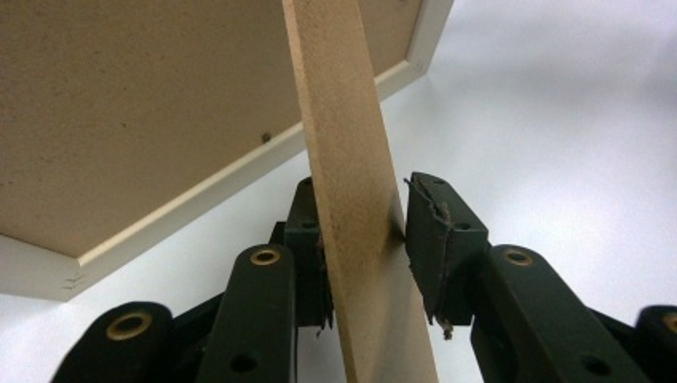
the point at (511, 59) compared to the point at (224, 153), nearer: point at (224, 153)
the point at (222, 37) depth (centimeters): 12.8
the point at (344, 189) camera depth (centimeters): 7.5
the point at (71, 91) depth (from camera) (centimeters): 10.9
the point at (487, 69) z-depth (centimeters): 23.6
